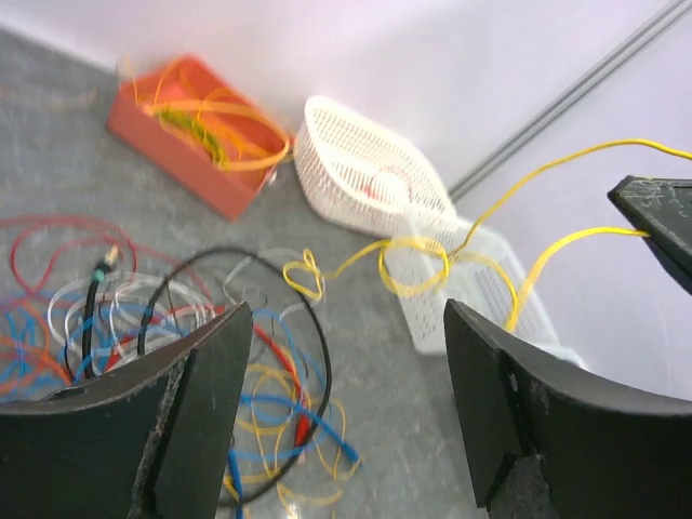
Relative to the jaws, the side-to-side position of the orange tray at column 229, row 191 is 151 mm to the left.
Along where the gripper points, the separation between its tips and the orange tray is 325 mm.
